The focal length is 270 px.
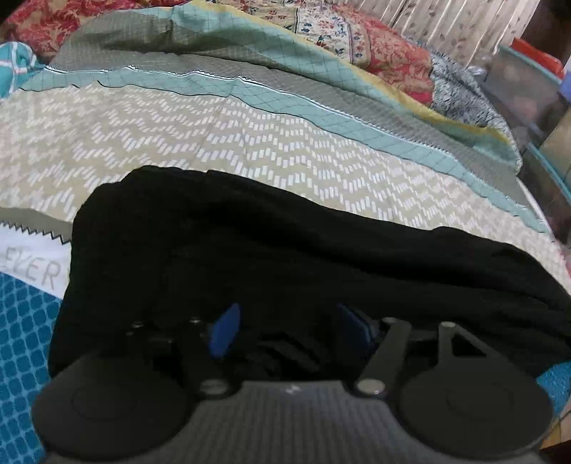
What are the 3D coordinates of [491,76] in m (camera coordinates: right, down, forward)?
(1.085, -0.921, 0.910)

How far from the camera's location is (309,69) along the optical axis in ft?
1.477

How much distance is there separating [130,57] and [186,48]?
124mm

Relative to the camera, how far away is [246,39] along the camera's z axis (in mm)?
414

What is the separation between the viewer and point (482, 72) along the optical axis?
94.7 centimetres

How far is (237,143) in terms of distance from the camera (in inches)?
10.61

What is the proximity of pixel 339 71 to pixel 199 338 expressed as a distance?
552mm

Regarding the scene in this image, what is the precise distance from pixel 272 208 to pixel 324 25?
55.2 cm

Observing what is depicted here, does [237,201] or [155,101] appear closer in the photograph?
[237,201]

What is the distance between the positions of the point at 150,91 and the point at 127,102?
0.052m

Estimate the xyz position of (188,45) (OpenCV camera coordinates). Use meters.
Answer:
(-0.221, -0.425, 0.412)

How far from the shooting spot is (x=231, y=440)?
41 mm

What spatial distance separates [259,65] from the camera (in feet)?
1.467

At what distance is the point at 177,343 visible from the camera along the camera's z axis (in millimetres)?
79

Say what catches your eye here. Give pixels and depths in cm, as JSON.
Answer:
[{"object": "chevron-print bedsheet", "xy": [213, 142], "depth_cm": 25.6}, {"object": "floral quilt", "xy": [385, 53], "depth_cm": 48.3}]

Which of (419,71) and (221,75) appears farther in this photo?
(419,71)

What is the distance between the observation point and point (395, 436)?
4.1 cm

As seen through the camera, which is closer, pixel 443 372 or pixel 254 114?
pixel 443 372
